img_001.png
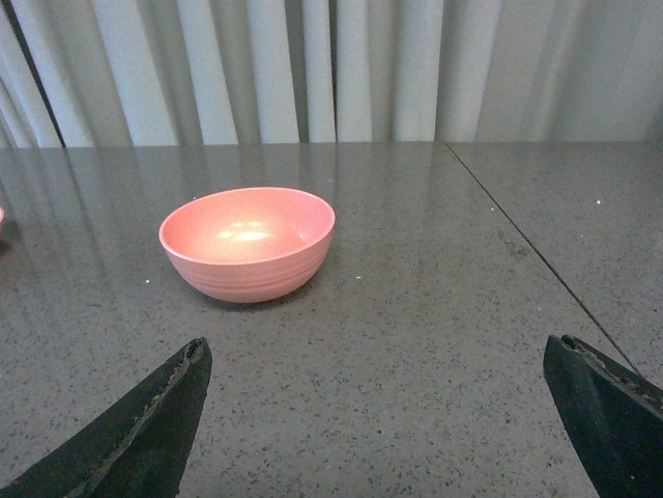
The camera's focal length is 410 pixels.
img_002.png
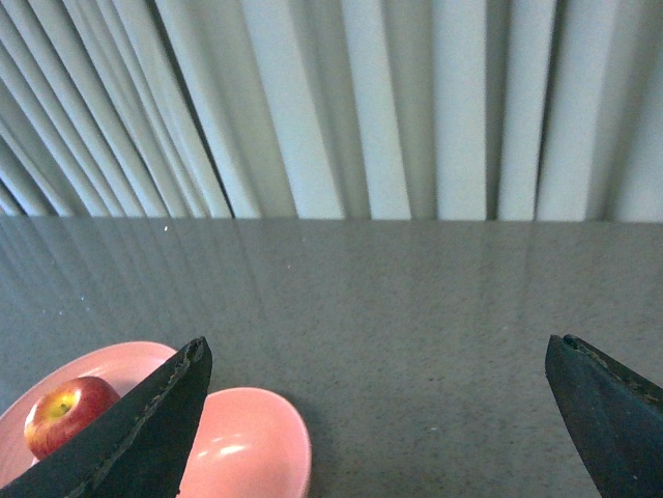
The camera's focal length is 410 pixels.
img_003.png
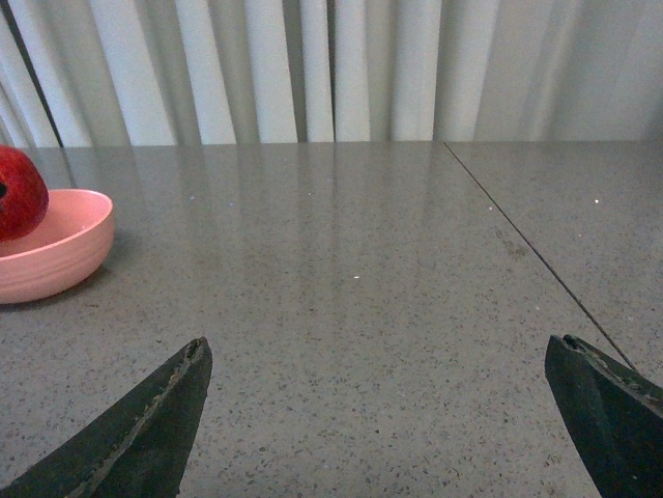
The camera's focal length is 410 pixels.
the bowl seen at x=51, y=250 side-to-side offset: left by 20.5 centimeters
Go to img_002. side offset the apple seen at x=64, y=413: left by 23.6 centimeters
